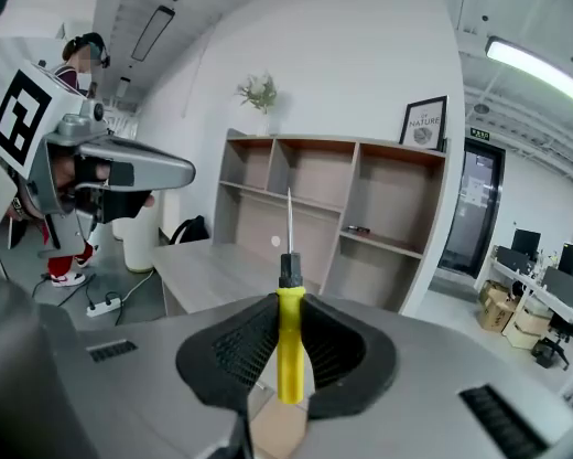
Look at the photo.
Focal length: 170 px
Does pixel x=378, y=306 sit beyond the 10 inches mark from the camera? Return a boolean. true
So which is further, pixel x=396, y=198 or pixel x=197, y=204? I think pixel x=197, y=204.
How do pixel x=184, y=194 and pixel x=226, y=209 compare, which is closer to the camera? Pixel x=226, y=209 sits closer.
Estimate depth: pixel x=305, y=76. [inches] Looks like 24.1 inches.
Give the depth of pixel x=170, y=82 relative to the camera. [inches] Roughly 61.5 inches from the viewpoint.
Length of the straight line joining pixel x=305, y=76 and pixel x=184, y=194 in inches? About 50.4 inches.
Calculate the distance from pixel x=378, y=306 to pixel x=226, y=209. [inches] It's about 34.1 inches.
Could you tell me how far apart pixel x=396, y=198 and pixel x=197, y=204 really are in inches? approx 49.9 inches
